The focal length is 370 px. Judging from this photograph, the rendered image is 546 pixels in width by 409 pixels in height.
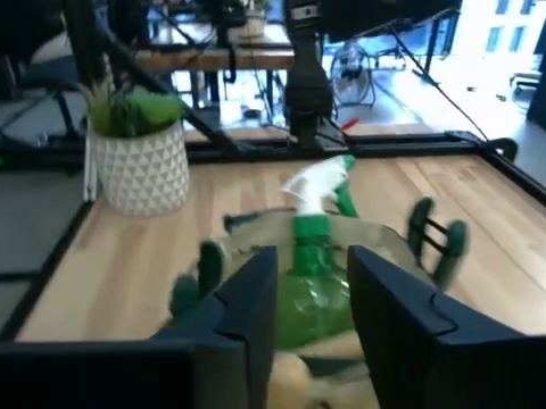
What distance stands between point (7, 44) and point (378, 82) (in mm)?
3152

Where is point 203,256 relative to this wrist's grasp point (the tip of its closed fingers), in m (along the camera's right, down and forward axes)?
(-0.060, 0.016, 0.140)

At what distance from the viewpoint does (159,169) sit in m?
0.523

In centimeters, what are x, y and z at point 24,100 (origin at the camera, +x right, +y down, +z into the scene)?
(-206.2, -86.4, 312.1)

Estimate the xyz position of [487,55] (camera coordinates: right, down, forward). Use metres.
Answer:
(2.596, -1.809, 4.365)

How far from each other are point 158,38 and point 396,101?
236.0cm

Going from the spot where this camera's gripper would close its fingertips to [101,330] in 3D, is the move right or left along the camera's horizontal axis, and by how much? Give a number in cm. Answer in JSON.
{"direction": "left", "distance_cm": 19.1}

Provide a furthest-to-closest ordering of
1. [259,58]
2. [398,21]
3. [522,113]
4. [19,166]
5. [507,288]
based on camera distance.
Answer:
[522,113] > [259,58] > [19,166] > [507,288] > [398,21]

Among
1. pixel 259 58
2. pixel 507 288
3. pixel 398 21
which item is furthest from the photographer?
pixel 259 58

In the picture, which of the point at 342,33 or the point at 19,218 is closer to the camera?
the point at 342,33

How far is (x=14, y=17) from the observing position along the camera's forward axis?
84.63 inches

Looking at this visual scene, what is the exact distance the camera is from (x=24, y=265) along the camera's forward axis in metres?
0.481

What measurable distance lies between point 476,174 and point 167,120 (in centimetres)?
54.5

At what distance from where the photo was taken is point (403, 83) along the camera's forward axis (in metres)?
3.835

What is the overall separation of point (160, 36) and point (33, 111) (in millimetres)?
1842

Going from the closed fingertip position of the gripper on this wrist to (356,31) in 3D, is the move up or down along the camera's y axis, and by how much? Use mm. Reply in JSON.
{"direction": "up", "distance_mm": 171}

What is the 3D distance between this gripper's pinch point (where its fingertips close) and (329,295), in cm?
18.5

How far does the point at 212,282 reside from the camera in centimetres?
25.0

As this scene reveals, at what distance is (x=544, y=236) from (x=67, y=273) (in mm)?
642

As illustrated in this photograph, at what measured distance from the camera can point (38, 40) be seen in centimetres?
212.3

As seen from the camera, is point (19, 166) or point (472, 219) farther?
point (19, 166)

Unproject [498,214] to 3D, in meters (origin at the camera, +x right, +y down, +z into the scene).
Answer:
(0.351, 0.015, 0.561)

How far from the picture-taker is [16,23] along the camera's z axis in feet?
7.055

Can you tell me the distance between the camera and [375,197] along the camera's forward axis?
0.602 meters

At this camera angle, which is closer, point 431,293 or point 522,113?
point 431,293

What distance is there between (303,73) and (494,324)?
2.055 feet

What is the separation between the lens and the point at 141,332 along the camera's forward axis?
38.6cm
